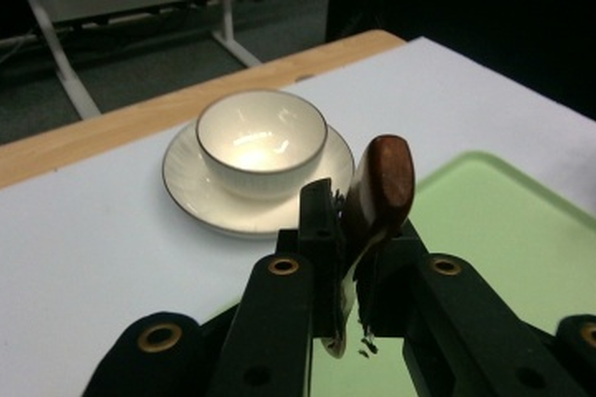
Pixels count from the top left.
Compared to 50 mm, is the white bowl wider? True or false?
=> True.
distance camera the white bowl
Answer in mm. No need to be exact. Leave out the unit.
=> 360
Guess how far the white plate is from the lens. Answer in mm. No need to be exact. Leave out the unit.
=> 329
